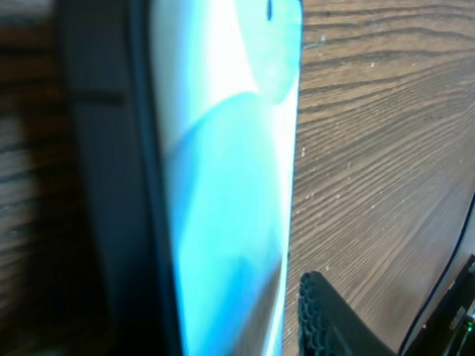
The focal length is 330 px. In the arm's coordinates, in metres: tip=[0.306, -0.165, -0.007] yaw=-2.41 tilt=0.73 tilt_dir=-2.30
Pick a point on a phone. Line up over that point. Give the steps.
Phone: pixel (181, 59)
Where the gripper would land: (236, 290)
Offset right in the picture ≈ -0.013 m
Offset up in the picture ≈ 0.064 m
Picture right, in the arm's axes = (cos(yaw), sin(yaw)) = (cos(-2.41), sin(-2.41)) = (-0.744, -0.668)
Picture up, in the arm's axes = (-sin(yaw), cos(yaw)) = (0.668, -0.744)
Move = offset right × picture right + offset up × picture up = -0.013 × (-0.744, -0.668) + 0.064 × (0.668, -0.744) = (0.052, -0.039) m
New position = tip + move = (0.306, -0.165) + (0.052, -0.039) = (0.358, -0.204) m
Length of the move = √(0.052² + (-0.039)²) = 0.065 m
Lined up before the move (within 0.02 m)? 0.065 ≥ 0.02, so no
